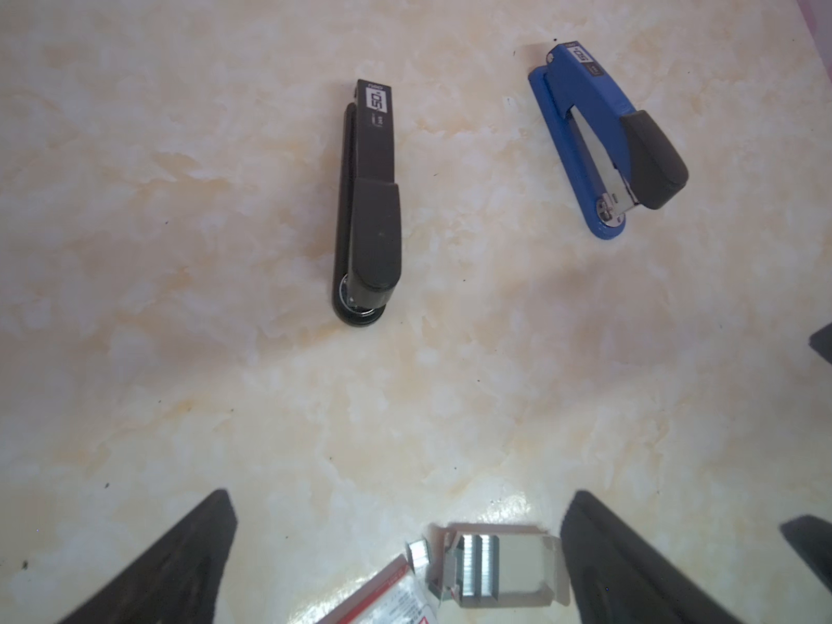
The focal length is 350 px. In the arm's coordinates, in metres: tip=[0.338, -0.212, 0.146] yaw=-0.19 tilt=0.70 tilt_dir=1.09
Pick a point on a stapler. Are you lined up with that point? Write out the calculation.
Stapler: pixel (624, 165)
Where the gripper would land if lowered vertically: (342, 440)
Offset right in the picture ≈ 0.199 m
Offset up in the picture ≈ 0.184 m
Picture right, in the arm's axes = (cos(yaw), sin(yaw)) = (cos(-0.19), sin(-0.19)) = (0.982, -0.189)
Picture up, in the arm's axes = (-sin(yaw), cos(yaw)) = (0.189, 0.982)
Move = offset right × picture right + offset up × picture up = 0.199 × (0.982, -0.189) + 0.184 × (0.189, 0.982) = (0.230, 0.143) m
New position = tip + move = (0.338, -0.212) + (0.230, 0.143) = (0.568, -0.069) m
Length of the move = √(0.230² + 0.143²) = 0.271 m
Lined up (within 0.02 m)? 0.271 ≥ 0.02, so no
